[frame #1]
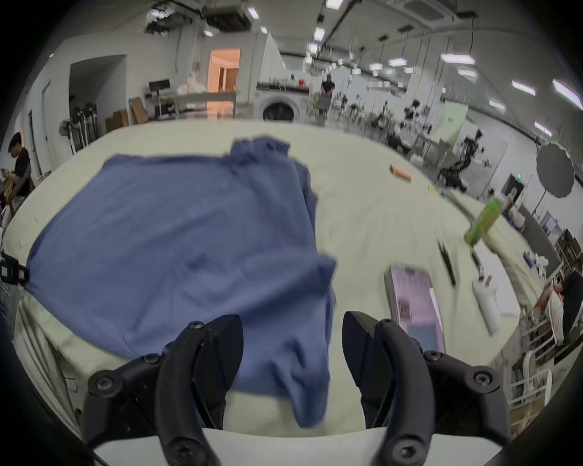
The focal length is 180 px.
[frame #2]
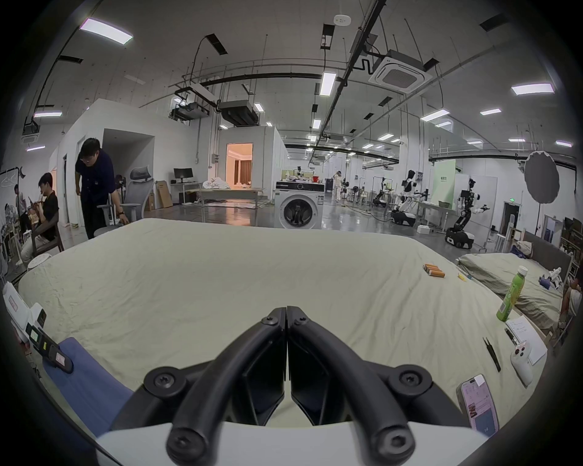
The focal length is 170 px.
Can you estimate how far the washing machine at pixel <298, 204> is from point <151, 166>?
Best guess: 4946 mm.
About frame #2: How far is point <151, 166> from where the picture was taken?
Close to 3919 mm.
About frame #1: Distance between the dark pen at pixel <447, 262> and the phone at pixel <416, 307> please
Close to 163 mm.
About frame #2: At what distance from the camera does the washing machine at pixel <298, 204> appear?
Around 2141 mm.
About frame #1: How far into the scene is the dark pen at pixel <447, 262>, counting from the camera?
Close to 260 mm.
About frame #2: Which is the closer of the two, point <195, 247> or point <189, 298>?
Looks like point <189, 298>.
